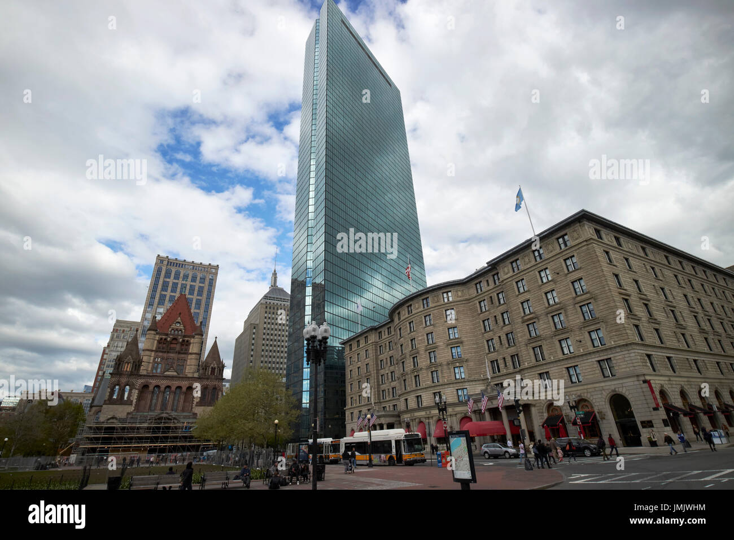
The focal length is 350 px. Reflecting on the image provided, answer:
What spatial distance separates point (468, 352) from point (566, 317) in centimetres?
1482

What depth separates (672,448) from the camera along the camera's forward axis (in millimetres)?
25953

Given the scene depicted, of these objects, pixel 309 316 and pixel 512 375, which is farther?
pixel 309 316

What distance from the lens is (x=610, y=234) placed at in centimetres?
4156

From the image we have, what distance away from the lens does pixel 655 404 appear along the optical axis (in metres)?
31.4

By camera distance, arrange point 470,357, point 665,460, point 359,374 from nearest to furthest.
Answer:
point 665,460, point 470,357, point 359,374

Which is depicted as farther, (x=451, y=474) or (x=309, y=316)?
(x=309, y=316)

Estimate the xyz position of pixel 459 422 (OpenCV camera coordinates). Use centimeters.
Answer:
(1270, 2081, 4747)

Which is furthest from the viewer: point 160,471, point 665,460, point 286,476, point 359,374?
point 359,374

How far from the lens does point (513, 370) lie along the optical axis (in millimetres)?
44875

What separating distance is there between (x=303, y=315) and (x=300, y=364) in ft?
35.7

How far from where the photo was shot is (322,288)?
7794 cm

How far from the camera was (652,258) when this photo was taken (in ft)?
149

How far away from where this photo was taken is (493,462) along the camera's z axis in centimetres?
3219

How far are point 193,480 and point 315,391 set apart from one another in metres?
16.8

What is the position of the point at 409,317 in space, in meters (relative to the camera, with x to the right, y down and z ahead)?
(7.05, 7.90, 58.19)

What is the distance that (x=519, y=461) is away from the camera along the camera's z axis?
1179 inches

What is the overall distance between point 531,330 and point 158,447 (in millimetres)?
83169

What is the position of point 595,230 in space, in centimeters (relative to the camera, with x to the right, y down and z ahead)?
(2659, -463, 4041)

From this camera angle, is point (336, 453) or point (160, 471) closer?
point (160, 471)

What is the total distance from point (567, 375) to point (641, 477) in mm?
25566

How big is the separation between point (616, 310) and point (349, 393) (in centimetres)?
5234

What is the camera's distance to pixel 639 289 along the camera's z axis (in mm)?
39812
